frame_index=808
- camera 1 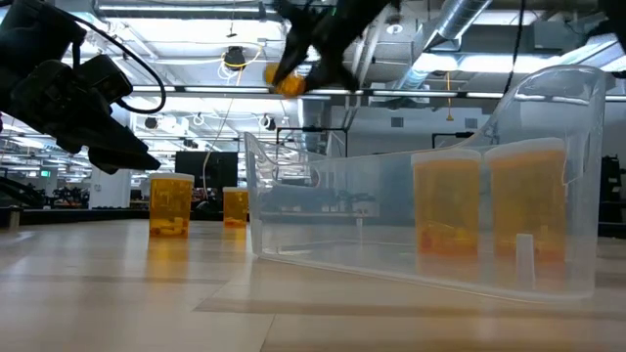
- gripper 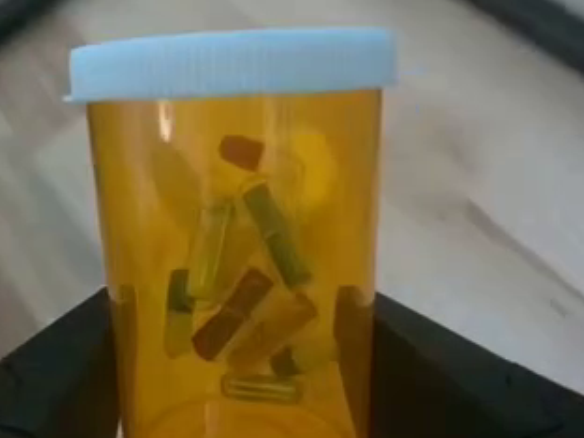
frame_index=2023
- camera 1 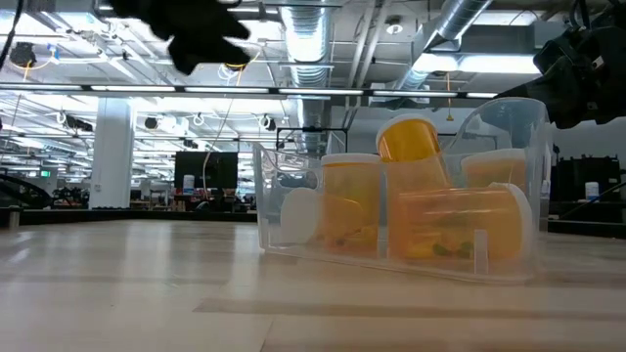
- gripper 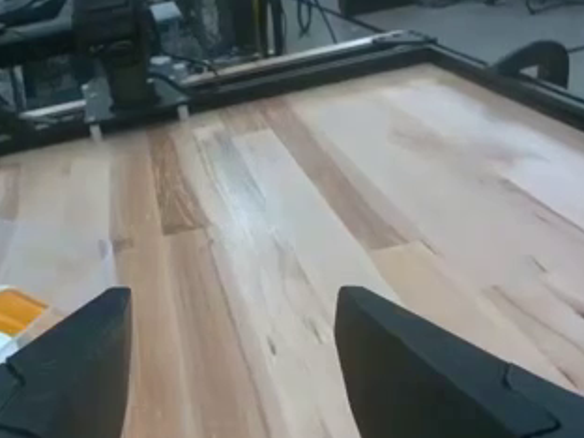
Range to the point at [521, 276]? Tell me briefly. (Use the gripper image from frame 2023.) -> About 0.388 m.
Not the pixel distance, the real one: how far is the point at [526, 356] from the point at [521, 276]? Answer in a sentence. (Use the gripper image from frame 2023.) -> I'd say 0.070 m.
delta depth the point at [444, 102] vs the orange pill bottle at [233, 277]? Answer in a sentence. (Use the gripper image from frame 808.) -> My estimate is 0.287 m.
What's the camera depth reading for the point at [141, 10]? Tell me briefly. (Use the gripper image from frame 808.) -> 0.425 m or so.
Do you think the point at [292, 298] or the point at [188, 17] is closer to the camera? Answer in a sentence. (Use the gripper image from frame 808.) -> The point at [292, 298] sits closer.
